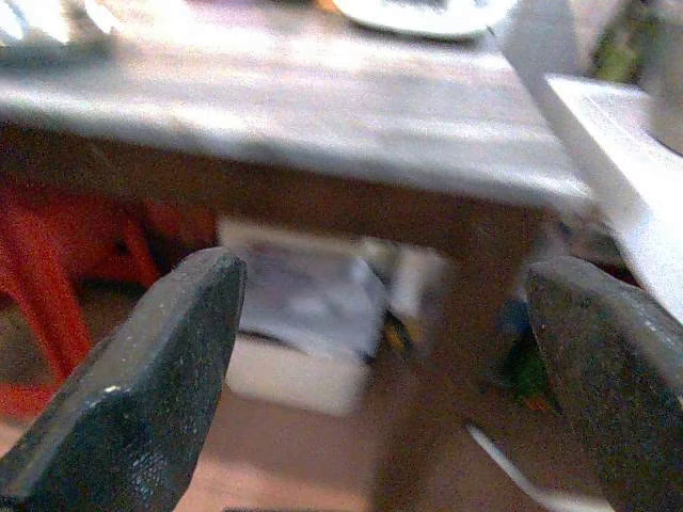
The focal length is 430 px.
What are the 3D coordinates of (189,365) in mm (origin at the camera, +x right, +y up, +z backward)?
(-25, -19, -70)

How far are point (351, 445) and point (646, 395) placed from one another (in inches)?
35.19

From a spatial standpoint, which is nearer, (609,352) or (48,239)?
(609,352)

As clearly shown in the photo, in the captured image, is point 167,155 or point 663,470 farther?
point 167,155

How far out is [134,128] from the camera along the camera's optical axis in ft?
0.99

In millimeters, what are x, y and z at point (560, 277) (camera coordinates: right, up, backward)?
(44, -6, -88)

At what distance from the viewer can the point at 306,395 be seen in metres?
0.89

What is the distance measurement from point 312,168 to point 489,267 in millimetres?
166

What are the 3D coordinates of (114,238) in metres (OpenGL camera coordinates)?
(-0.416, 0.022, -0.783)

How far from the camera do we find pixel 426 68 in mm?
483

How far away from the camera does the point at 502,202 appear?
11.76 inches

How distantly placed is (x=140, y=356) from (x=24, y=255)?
70.6 centimetres

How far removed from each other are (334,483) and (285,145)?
74.1cm

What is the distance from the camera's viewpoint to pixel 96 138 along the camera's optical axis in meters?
0.32

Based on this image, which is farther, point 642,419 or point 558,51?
point 558,51

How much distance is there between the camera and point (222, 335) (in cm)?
8.4

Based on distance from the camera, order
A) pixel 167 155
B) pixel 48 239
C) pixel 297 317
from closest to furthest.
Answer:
pixel 167 155
pixel 48 239
pixel 297 317

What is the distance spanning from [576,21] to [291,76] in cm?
70.9

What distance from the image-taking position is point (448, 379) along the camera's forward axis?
455mm

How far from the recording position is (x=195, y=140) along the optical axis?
0.981 ft

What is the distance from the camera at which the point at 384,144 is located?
0.31 metres

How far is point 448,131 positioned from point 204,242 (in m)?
0.78

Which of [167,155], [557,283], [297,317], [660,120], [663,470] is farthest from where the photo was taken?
[297,317]
